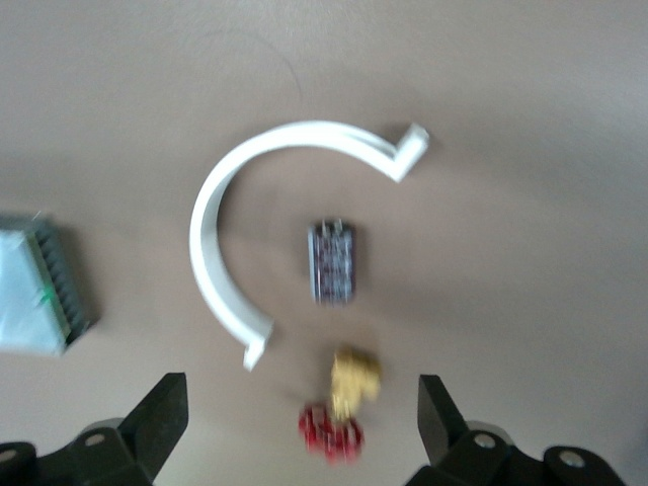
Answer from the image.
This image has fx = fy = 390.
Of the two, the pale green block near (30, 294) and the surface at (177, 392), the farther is the pale green block near (30, 294).
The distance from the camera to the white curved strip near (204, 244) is 25.8 cm.
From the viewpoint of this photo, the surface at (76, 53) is 23.8 cm away.
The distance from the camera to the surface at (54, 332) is 28.8 cm.
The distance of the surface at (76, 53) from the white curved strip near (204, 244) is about 13.9 cm.
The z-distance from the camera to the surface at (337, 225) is 24.7 cm.
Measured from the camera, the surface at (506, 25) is 19.6 cm away.
